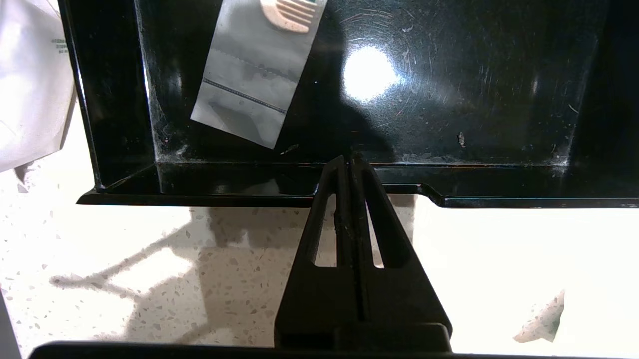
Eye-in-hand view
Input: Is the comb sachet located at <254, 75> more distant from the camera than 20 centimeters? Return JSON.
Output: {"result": false}
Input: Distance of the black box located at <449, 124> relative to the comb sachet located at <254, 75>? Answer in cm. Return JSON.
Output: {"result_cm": 9}
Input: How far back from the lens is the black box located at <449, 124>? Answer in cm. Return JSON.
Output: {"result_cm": 15}
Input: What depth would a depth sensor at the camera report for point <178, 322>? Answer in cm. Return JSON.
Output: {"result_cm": 19}
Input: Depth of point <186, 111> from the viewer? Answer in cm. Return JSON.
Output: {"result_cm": 15}
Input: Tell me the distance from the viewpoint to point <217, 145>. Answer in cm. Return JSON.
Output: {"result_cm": 15}
